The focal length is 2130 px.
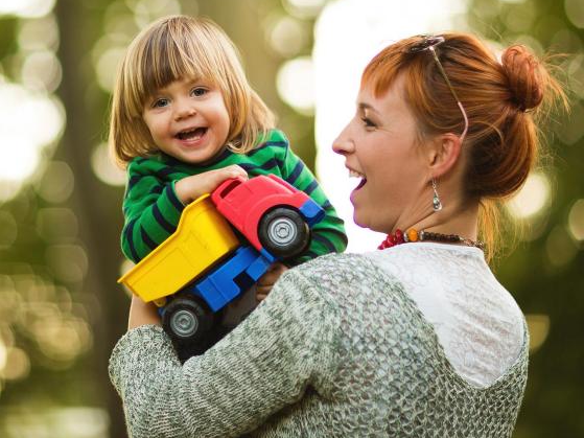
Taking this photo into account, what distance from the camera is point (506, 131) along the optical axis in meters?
4.67

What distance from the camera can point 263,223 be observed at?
4824 mm

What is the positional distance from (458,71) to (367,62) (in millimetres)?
265

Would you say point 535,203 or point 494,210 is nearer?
point 494,210

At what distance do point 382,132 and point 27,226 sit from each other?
2723 centimetres

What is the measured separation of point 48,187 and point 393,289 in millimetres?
26859

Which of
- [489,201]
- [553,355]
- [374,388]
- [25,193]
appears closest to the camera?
[374,388]

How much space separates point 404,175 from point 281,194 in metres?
0.42

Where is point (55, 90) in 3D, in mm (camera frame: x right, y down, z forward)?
(-1783, -970, 16091)

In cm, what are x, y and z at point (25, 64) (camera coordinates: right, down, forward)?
(-313, -182, 2507)

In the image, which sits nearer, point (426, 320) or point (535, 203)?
point (426, 320)

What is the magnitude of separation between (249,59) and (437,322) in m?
8.66

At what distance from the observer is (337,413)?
416 cm

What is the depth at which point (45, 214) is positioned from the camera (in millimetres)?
31168

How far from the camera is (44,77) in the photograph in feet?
82.8

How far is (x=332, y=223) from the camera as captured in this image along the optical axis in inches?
212

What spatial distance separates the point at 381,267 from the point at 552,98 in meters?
0.81

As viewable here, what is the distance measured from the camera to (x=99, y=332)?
16478 mm

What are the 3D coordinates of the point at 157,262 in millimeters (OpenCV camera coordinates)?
(-312, 102, 4936)

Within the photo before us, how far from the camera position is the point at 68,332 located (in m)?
36.5

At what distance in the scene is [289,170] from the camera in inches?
218

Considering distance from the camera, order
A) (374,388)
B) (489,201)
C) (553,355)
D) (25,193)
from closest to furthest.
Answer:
(374,388) < (489,201) < (553,355) < (25,193)

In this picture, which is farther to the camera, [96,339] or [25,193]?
[25,193]
